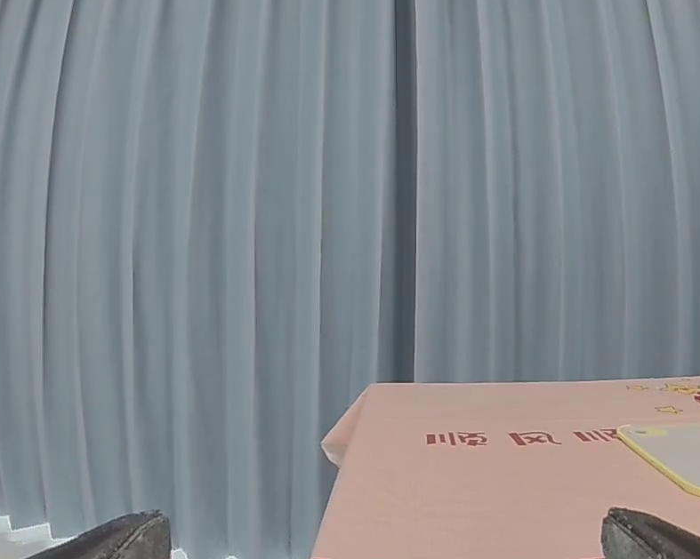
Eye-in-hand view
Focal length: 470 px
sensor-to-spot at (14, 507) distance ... 1.41m.
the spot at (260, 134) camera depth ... 1.33m.
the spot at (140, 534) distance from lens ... 0.09m.
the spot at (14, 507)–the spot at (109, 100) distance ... 1.52m.
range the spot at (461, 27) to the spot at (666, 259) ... 0.94m.
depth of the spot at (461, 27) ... 1.30m.
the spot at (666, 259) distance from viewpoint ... 1.22m.
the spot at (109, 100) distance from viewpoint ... 1.41m.
